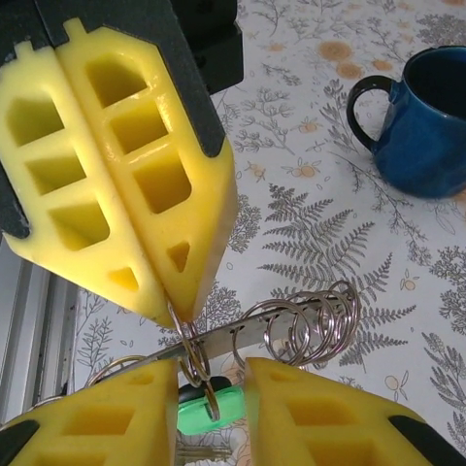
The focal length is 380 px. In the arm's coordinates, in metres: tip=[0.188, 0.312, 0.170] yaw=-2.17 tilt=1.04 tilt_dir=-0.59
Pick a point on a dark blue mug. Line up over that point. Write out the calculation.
Dark blue mug: pixel (449, 123)
Going straight down, the gripper lands at: (213, 444)
Gap right in the picture ≈ 0.160 m
Gap up in the picture ≈ 0.173 m
Picture right, in the arm's axes = (cos(yaw), sin(yaw)) = (cos(-2.17), sin(-2.17)) = (-0.564, -0.826)
Picture up, in the arm's axes = (-sin(yaw), cos(yaw)) = (0.826, -0.564)
Move = gap right * picture right + gap up * picture up = 0.160 * (-0.564, -0.826) + 0.173 * (0.826, -0.564) = (0.053, -0.230) m
Goal = tip + move = (0.188, 0.312) + (0.053, -0.230) = (0.241, 0.082) m
Length of the move = sqrt(0.053^2 + (-0.230)^2) = 0.236 m
Already lined up (within 0.02 m)? 0.236 >= 0.02, so no
